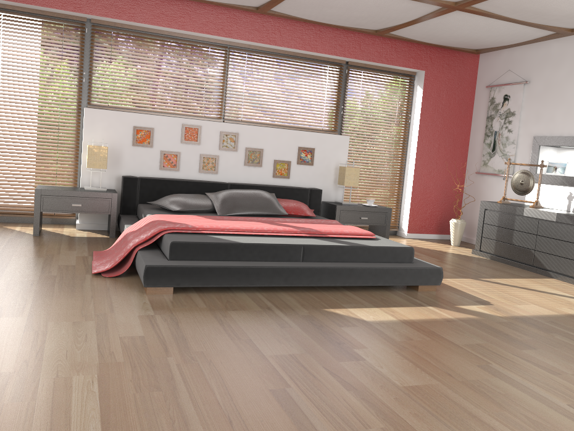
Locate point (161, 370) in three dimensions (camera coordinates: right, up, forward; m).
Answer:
(-0.52, -0.64, 2.27)

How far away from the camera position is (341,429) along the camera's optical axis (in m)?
1.90

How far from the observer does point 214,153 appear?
230 inches

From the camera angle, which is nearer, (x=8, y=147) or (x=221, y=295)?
(x=221, y=295)

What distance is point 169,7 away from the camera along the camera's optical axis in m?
5.58

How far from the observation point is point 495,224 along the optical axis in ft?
19.1

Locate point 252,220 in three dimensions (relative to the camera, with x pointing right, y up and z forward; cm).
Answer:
(-29, -4, 470)

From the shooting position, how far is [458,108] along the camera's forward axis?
6978 mm

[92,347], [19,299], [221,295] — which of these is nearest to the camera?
[92,347]

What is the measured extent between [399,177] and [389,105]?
92 cm

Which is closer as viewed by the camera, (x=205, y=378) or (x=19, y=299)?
(x=205, y=378)

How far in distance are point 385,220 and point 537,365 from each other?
11.7ft

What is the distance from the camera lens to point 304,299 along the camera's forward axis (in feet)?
11.7

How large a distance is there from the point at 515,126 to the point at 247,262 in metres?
4.18

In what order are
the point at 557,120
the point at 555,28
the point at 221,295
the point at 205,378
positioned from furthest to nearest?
the point at 557,120, the point at 555,28, the point at 221,295, the point at 205,378

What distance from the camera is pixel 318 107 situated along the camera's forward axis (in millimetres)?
6497

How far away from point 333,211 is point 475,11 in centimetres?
243

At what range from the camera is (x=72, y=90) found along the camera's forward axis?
555cm

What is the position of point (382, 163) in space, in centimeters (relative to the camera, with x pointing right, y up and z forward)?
(121, 66, 691)

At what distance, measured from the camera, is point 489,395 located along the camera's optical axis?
229cm

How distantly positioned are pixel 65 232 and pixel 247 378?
3.60 metres

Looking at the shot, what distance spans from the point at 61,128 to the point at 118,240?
6.04 feet

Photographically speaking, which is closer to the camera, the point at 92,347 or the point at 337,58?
the point at 92,347
